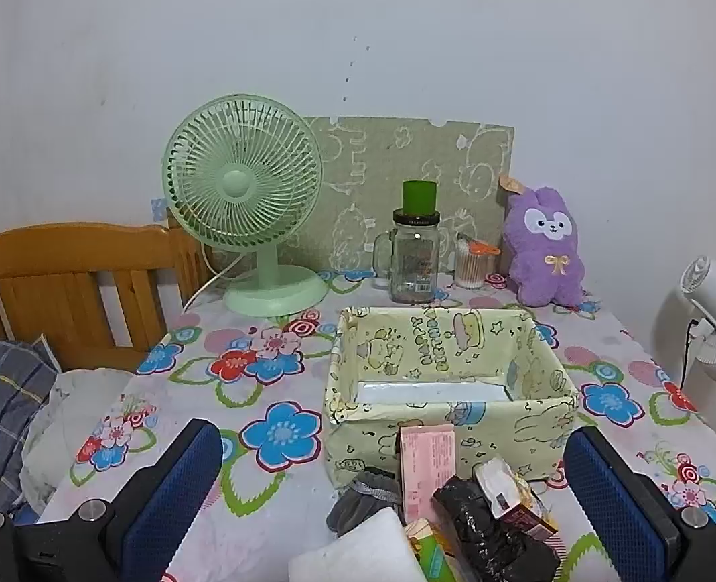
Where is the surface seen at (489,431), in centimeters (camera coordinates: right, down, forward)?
(9.8, 10.5, 28.5)

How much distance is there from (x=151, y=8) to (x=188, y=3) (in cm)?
8.2

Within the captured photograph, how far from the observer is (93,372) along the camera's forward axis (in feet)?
2.017

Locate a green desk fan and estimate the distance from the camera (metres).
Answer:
(245, 198), 0.504 metres

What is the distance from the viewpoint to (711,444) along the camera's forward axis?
312 millimetres

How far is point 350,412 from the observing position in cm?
27.8

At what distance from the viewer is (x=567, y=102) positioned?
641 millimetres

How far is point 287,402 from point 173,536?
36.8cm

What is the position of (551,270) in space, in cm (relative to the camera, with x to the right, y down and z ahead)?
(31.4, -3.5, 62.0)

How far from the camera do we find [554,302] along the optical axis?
2.114ft

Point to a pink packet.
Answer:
(426,459)

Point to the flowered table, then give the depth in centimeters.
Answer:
[266, 500], 31.5 centimeters

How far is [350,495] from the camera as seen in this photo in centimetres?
28.1

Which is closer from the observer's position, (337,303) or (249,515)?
(249,515)

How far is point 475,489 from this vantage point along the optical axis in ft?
0.837

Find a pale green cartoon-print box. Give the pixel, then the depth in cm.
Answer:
[447, 371], 43.3 cm

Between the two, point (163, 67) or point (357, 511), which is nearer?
point (357, 511)

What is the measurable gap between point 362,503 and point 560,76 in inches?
29.55

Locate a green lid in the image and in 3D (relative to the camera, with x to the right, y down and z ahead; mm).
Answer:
(419, 198), at (90, -139, 599)

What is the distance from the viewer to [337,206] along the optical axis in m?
0.743

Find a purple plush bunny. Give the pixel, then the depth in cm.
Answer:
(543, 249), 63.0 cm

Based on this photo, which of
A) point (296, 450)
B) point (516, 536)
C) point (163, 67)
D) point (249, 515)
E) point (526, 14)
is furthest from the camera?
point (163, 67)

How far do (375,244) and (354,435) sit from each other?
0.518 m
